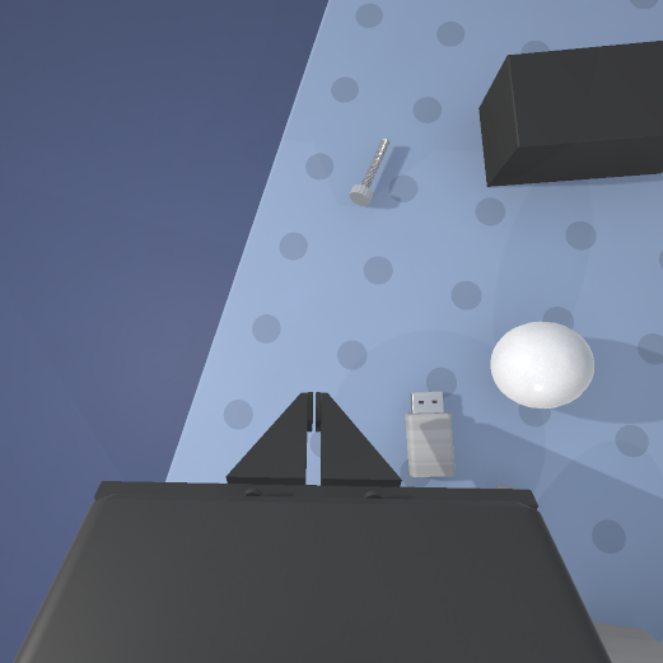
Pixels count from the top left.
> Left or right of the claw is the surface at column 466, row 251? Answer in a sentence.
Measured against the claw, the surface at column 466, row 251 lies right.
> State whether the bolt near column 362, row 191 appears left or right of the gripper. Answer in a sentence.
Aligning the TCP with the bolt near column 362, row 191 requires a shift to the right.
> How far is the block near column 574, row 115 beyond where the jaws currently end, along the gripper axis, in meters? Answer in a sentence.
The remaining forward travel before the fingers are even with the block near column 574, row 115 is 0.096 meters.
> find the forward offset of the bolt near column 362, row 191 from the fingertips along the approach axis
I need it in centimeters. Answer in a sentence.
Measured along the approach axis, the fingertips are short of the bolt near column 362, row 191 by 9.7 centimeters.
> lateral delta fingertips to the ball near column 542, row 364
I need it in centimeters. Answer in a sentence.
The arm's lateral step to align the jaws with the ball near column 542, row 364 is 9.4 centimeters right.
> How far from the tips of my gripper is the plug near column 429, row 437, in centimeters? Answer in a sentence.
Distance from the claw tips to the plug near column 429, row 437 is estimated at 6.8 centimeters.
